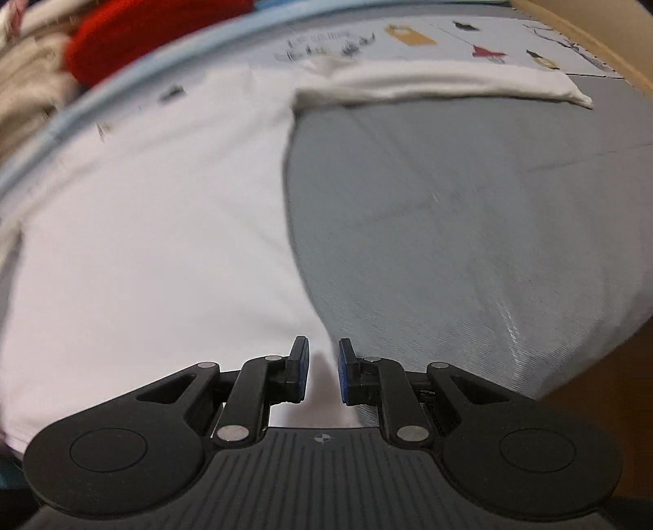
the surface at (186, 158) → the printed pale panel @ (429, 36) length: 47.0 centimetres
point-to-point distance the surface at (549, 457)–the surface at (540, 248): 21.6 centimetres
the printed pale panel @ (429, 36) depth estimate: 40.9 centimetres
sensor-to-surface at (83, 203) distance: 33.1 centimetres
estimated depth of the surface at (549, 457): 4.0 centimetres
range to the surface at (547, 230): 20.9 centimetres
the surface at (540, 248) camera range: 20.3 centimetres
